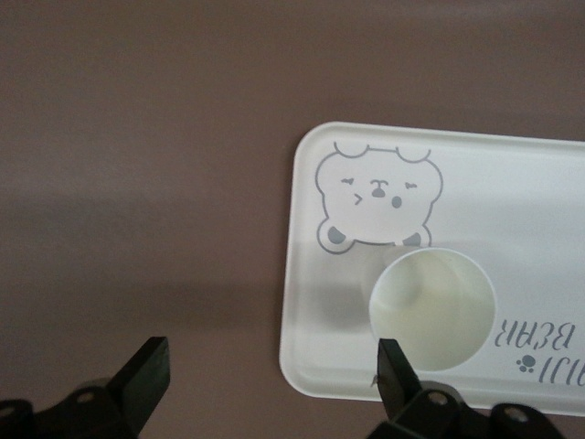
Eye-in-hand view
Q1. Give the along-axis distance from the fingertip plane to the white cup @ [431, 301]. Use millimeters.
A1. 127 millimeters

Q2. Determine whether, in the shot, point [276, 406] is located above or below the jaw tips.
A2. below

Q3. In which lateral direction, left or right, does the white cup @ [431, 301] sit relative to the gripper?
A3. right

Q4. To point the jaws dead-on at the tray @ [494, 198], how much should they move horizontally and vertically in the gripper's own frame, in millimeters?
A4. 174 millimeters to the right, 71 millimeters up

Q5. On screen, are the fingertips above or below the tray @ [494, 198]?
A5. below

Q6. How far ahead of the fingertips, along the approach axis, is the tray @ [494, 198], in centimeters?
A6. 13.1 centimeters

